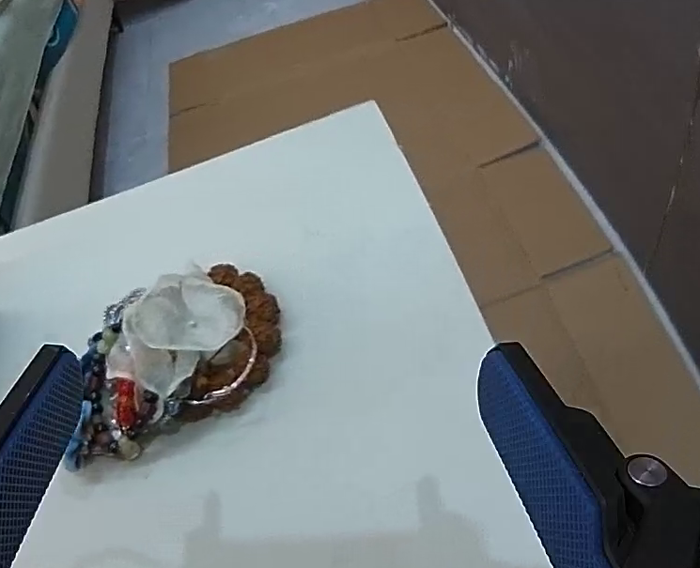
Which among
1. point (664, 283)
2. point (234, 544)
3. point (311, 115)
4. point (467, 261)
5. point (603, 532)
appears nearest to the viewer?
point (603, 532)

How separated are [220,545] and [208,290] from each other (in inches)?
5.32

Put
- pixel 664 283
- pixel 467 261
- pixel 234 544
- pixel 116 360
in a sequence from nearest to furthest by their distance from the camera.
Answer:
pixel 234 544 → pixel 116 360 → pixel 664 283 → pixel 467 261

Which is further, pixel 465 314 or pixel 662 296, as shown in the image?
pixel 662 296

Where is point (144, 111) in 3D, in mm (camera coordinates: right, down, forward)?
(-481, -401, 1256)

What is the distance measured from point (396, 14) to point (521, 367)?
1339 mm

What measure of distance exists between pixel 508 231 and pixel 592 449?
0.802 meters

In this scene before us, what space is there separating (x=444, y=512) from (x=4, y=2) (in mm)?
1039

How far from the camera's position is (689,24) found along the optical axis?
466mm

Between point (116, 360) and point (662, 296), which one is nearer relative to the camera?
point (116, 360)

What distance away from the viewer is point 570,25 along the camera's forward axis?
2.320 ft

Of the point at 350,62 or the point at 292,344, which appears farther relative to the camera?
the point at 350,62

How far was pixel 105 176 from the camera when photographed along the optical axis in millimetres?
1139

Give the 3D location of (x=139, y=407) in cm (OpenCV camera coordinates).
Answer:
(-10.1, 6.4, 26.9)

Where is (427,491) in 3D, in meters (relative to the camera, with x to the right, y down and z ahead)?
(0.036, 0.092, 0.245)

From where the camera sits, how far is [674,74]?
0.529 metres

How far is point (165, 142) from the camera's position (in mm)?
1165

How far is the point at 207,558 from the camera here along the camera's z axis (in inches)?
9.61

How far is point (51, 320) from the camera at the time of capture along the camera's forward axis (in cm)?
34.6

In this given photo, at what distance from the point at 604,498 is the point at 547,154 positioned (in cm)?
93.5

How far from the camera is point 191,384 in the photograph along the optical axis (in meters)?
0.276

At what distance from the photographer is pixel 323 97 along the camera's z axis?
1139 mm

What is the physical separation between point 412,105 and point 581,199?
38.6cm
